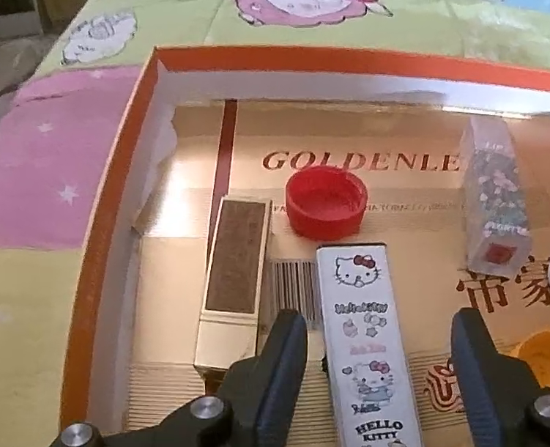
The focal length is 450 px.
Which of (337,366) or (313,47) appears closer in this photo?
(337,366)

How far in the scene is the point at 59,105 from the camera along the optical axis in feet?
0.732

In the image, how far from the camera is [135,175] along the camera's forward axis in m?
0.175

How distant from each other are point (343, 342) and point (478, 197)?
3.04 inches

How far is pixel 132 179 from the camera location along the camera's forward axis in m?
0.171

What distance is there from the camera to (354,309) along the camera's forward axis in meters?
0.136

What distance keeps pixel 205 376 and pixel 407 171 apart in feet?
0.400

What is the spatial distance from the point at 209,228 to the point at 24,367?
0.088m

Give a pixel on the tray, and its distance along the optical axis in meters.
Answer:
(109, 250), 0.148 meters

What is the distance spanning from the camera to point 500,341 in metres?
0.140

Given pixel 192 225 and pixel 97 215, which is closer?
pixel 97 215

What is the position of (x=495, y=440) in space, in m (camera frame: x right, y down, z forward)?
(0.038, 0.041, 0.069)

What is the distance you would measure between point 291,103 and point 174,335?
12.9 cm

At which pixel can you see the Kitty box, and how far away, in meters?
(369, 352), 0.128 meters

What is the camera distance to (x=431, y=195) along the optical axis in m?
0.181

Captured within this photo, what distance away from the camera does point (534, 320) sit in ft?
0.471

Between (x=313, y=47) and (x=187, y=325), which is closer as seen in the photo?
(x=187, y=325)

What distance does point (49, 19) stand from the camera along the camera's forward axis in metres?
1.483

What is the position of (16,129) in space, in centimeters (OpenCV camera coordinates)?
(-14.3, -4.7, 21.1)
